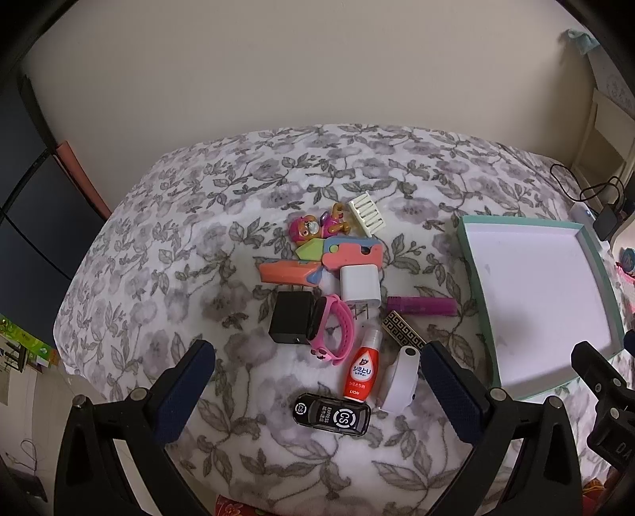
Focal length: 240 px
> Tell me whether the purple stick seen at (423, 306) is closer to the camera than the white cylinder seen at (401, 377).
No
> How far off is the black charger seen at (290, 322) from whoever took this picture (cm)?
Approximately 23.9 centimeters
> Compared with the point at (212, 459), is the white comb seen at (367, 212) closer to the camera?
No
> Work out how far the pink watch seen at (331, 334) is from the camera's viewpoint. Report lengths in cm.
Approximately 25.6 centimeters
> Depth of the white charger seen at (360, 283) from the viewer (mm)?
Approximately 254 millimeters
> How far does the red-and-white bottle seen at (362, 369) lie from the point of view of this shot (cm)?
Approximately 21.3 centimeters
